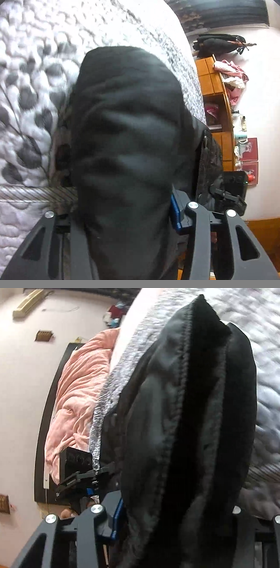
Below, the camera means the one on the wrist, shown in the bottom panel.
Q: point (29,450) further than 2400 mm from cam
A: nope
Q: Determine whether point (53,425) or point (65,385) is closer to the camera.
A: point (53,425)
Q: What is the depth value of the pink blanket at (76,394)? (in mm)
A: about 1048 mm
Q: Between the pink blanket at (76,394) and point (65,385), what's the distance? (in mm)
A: about 236 mm
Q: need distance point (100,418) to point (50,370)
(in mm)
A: about 1327 mm
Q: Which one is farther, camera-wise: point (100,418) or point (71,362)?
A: point (71,362)
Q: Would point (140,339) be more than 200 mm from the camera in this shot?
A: yep
